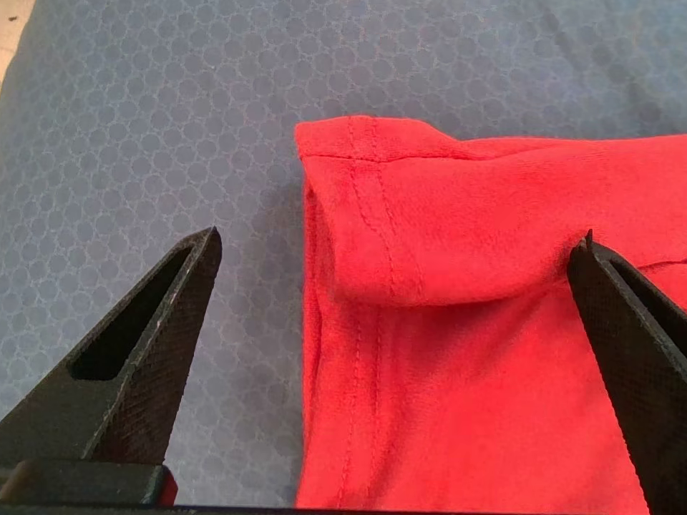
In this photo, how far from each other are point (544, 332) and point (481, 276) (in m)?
0.03

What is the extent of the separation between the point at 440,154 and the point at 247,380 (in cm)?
9.0

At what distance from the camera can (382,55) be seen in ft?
0.50

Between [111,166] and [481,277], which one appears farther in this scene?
[111,166]

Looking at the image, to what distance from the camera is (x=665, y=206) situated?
0.403 ft

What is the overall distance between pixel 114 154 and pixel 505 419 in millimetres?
152

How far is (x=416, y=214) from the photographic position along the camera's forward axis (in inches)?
4.88

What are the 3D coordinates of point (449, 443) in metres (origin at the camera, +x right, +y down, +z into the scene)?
(0.032, 0.056, 0.137)

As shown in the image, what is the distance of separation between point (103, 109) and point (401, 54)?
0.332ft

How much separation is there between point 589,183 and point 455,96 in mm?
52

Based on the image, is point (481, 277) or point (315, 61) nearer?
point (481, 277)

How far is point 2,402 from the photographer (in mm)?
147

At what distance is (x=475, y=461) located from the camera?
0.460 ft

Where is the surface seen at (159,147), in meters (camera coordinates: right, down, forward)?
(-0.060, -0.036, 0.154)

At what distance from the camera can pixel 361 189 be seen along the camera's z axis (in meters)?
0.13

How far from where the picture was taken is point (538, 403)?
5.62 inches

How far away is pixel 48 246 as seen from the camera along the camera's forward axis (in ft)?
0.50

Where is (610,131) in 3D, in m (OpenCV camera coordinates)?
(0.088, -0.042, 0.149)

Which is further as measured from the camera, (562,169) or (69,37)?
(69,37)

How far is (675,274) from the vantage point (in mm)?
120

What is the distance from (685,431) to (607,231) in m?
0.06
